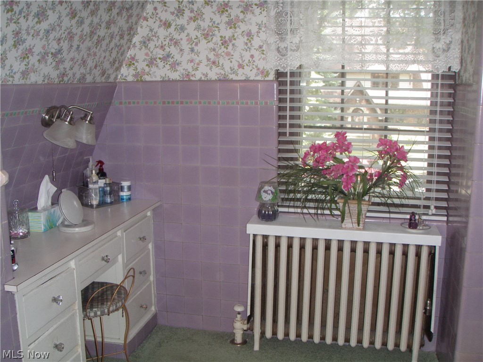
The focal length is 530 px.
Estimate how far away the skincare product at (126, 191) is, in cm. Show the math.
Edges: (125, 180), (125, 201)
Real size ≈ 12.4 cm
Size in the image = 201 − 180 = 21 px
Depth = focal length × real size ÷ size in the image = 530 × 12.4 ÷ 21 = 313.0 cm
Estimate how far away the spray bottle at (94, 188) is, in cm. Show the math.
Edges: (92, 169), (95, 207)
Real size ≈ 20.6 cm
Size in the image = √((95 − 92)² + (207 − 169)²) = 38 px
Depth = focal length × real size ÷ size in the image = 530 × 20.6 ÷ 38 = 287.3 cm
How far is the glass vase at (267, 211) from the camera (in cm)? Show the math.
Edges: (256, 212), (278, 212)
Real size ≈ 11.5 cm
Size in the image = 278 − 256 = 22 px
Depth = focal length × real size ÷ size in the image = 530 × 11.5 ÷ 22 = 277.0 cm
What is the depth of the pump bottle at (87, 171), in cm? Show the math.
Edges: (89, 156), (86, 186)
Real size ≈ 16.9 cm
Size in the image = √((89 − 86)² + (186 − 156)²) = 30 px
Depth = focal length × real size ÷ size in the image = 530 × 16.9 ÷ 30 = 298.6 cm
